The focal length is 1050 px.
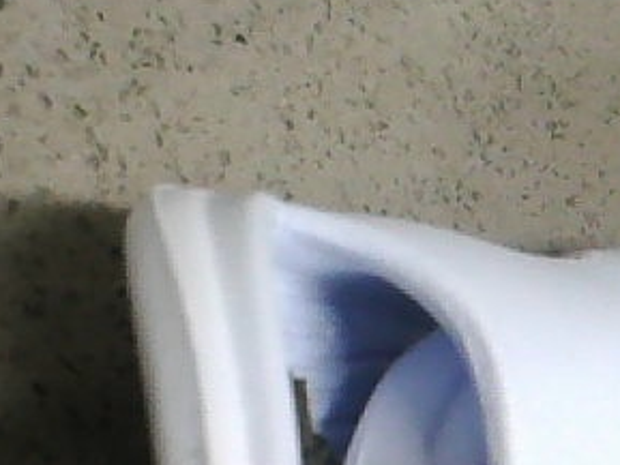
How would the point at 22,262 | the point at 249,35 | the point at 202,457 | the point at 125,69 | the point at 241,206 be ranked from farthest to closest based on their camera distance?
the point at 249,35 > the point at 125,69 > the point at 22,262 > the point at 241,206 > the point at 202,457

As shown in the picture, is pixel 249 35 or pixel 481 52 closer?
pixel 249 35

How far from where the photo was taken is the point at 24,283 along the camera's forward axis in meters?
0.144

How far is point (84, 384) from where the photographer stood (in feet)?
0.482

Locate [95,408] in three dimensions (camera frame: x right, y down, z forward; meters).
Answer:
(-0.031, 0.025, 0.147)

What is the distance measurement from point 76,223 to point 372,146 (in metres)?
0.076

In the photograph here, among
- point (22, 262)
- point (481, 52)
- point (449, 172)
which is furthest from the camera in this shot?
point (481, 52)

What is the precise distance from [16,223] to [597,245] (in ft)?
0.540

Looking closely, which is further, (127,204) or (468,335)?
(127,204)

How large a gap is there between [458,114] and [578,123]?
5.3 cm

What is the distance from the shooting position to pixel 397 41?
22.7 cm

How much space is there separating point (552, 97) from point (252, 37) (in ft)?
0.340

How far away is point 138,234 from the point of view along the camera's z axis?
11.8 cm

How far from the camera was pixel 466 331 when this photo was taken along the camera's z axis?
13.7 cm

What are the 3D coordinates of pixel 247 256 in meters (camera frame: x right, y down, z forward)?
(-0.007, 0.003, 0.116)

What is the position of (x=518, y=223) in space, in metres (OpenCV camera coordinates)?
(0.047, -0.002, 0.242)

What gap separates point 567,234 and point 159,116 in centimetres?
12.3

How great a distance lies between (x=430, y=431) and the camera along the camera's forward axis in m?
0.156

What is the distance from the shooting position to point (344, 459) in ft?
0.525

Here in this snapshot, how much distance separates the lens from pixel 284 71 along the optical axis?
19.7cm

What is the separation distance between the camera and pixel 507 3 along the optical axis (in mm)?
265

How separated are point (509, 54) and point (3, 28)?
0.141 m

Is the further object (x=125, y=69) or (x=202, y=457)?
(x=125, y=69)
